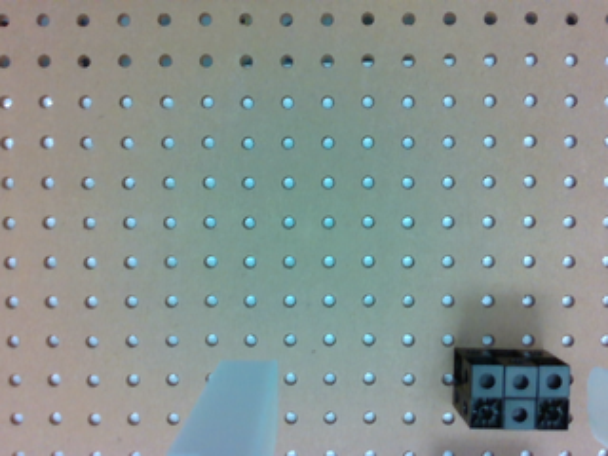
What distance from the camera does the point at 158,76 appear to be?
1.204 ft

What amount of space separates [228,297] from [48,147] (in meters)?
0.147

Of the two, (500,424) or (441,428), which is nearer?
(500,424)

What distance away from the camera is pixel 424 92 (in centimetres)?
36.7

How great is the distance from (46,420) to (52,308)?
0.239 ft

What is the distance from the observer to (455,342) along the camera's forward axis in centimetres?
37.5

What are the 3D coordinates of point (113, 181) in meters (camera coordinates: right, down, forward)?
(-0.122, -0.029, 0.370)

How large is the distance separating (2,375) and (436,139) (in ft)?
1.032

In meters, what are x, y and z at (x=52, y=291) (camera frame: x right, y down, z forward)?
(-0.161, 0.041, 0.373)

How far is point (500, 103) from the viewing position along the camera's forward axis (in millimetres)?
368

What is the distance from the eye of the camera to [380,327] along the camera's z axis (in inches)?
14.73

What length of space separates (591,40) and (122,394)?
37.1 cm

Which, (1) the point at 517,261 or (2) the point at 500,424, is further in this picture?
(1) the point at 517,261

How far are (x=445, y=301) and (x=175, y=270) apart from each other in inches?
6.84

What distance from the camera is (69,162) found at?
0.370 metres

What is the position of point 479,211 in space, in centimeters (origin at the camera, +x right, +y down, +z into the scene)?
(11.1, -0.9, 37.1)

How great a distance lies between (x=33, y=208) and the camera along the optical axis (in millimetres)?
371

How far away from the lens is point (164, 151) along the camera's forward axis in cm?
36.9

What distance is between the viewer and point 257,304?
37.3 centimetres

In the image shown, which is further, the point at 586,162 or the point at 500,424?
the point at 586,162

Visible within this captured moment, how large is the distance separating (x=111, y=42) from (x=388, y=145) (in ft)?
0.606
